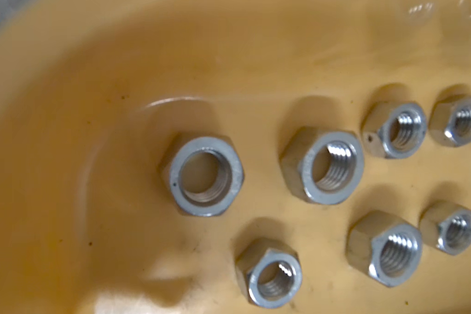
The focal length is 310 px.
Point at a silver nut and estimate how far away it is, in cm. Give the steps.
Location: (383, 251)
Endpoints: (352, 228), (417, 266)
Size in the image = sqrt((417 - 352)**2 + (266 - 228)**2) = 75 px
True size ~ 2.9 cm
Depth = focal length * true size / size in the image = 310 * 2.9 / 75 = 12.0 cm
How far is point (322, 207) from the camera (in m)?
0.113
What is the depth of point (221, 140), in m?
0.094
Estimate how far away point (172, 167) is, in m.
0.092
